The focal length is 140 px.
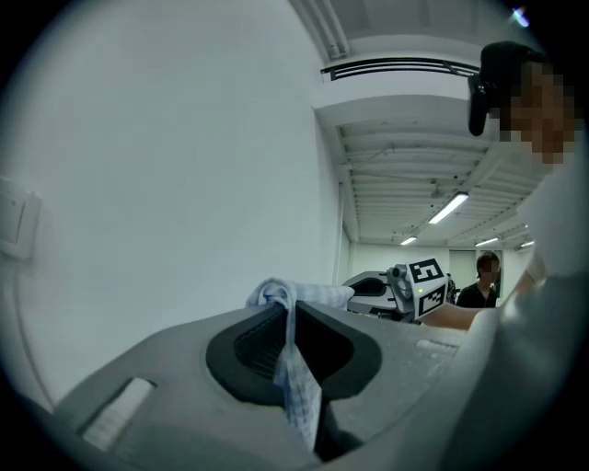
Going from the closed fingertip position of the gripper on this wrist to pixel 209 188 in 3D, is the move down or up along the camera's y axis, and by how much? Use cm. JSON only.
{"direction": "up", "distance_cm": 15.8}

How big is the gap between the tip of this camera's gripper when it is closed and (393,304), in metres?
0.19

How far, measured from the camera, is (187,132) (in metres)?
0.21

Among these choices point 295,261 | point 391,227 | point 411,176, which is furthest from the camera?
point 391,227

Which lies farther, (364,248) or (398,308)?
(364,248)

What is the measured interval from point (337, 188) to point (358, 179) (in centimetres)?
57.4

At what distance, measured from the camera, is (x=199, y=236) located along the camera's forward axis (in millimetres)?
269

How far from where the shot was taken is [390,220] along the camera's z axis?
117.85 inches

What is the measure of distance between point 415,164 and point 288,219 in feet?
6.37

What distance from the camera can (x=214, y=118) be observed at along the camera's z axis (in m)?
0.26

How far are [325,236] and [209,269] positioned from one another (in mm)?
1045

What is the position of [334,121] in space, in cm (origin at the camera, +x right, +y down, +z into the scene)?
(33.3, -88.8, 90.4)

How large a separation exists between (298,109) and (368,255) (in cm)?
479.3

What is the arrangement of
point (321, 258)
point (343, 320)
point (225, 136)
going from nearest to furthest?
1. point (343, 320)
2. point (225, 136)
3. point (321, 258)

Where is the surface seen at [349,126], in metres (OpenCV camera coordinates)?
(0.583, -1.105, 1.165)

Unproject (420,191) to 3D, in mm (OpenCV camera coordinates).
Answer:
(2122, -696, 1783)

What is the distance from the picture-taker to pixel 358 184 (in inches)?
81.95

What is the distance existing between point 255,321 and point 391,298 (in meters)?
0.24

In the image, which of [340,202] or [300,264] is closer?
[300,264]

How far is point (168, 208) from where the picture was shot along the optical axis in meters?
0.21

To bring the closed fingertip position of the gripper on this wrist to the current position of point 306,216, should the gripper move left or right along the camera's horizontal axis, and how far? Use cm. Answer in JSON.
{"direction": "right", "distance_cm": 7.0}

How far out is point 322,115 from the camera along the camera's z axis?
34.21 inches

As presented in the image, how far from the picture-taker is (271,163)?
484mm

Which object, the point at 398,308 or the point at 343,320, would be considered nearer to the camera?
the point at 343,320

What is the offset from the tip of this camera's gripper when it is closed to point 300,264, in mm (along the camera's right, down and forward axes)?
(35, 118, 644)

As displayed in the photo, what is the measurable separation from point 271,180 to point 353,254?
4734mm

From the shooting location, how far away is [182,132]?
0.677ft
